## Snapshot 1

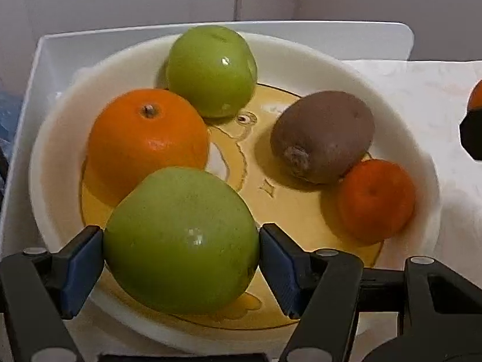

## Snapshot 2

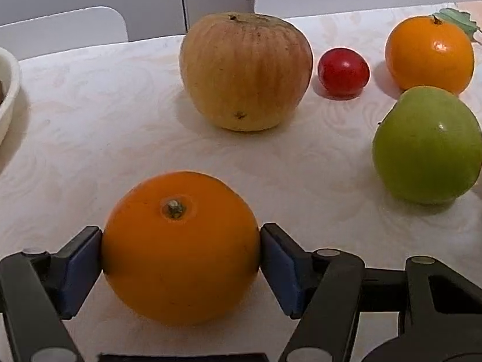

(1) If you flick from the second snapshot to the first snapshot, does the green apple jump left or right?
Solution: left
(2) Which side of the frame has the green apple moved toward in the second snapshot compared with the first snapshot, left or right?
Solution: right
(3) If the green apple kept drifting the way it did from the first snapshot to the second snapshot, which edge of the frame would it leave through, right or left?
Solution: right
